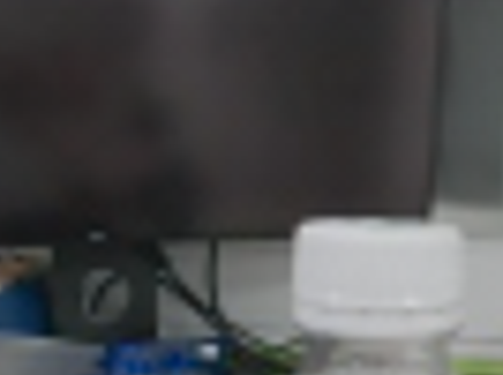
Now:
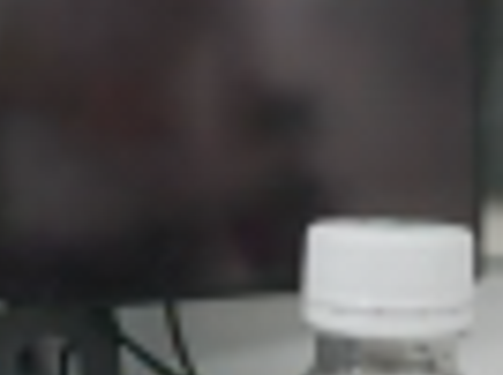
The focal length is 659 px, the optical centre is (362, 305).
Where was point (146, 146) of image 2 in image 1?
[220, 132]
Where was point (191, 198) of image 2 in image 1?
[246, 170]
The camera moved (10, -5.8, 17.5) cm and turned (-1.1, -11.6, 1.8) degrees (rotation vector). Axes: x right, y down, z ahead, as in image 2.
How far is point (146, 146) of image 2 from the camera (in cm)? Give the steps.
Same point in image 1: (220, 132)
Lens distortion: too large to triangulate
Estimated depth ≈ 32.7 cm
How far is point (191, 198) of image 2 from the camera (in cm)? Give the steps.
Same point in image 1: (246, 170)
Lens distortion: too large to triangulate
Estimated depth ≈ 33.9 cm
